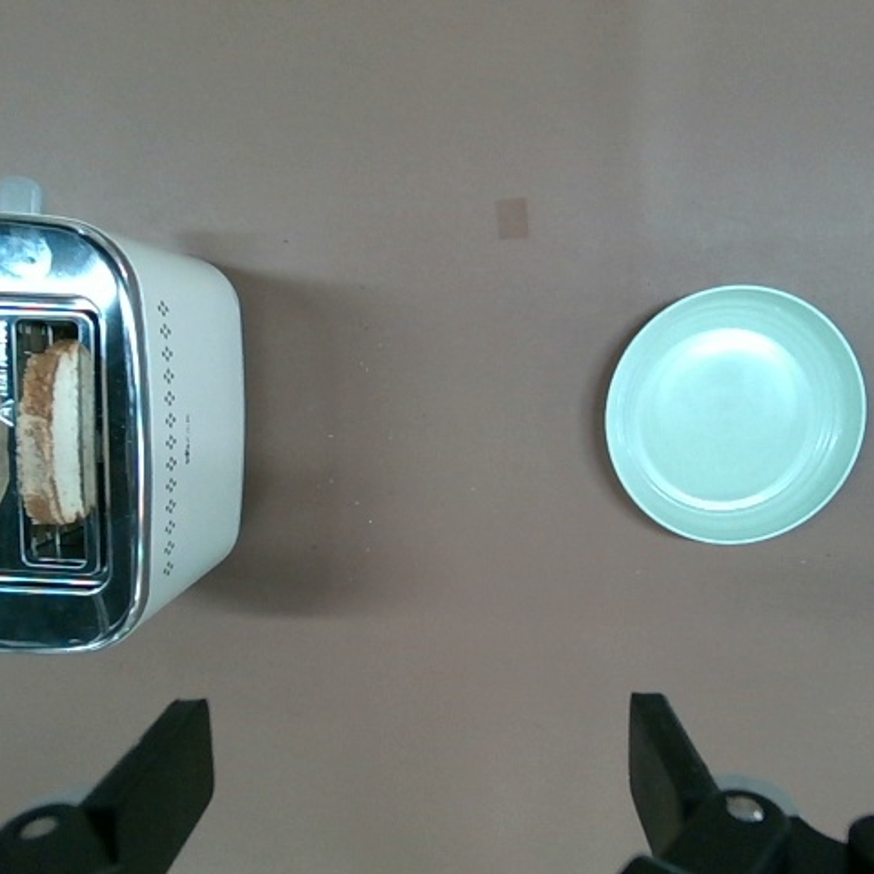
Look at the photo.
how about the slice @ 57,401, up or down from the gripper axis in the gripper cam?
Answer: up
Would moving the gripper 11 centimeters in its pointing direction leave it still before the slice @ 57,401? Return a boolean.
Answer: True
Along the approach axis only, how far from the fingertips to the toaster @ 10,283, in centimetres? Number only.
Answer: 22.2
How far left or right should I steer the arm to line up with the toaster @ 10,283, in centimetres? Number only. Positive means left.
Answer: 23.7
Relative to the hand, does the slice @ 57,401 fall on the left or right?
Answer: left
